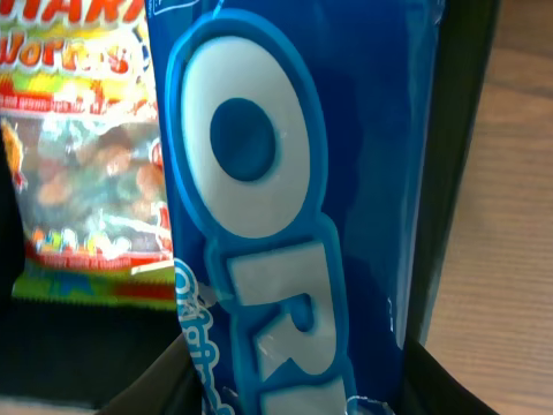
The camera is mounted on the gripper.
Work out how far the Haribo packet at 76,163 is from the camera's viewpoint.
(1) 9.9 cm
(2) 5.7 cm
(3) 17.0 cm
3
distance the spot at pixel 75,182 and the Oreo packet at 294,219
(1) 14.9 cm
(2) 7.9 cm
1
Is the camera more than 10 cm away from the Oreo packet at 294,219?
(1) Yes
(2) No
2
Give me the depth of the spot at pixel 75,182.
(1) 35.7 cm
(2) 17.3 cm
2
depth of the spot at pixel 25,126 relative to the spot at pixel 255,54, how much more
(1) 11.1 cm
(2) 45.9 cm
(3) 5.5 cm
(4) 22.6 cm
1
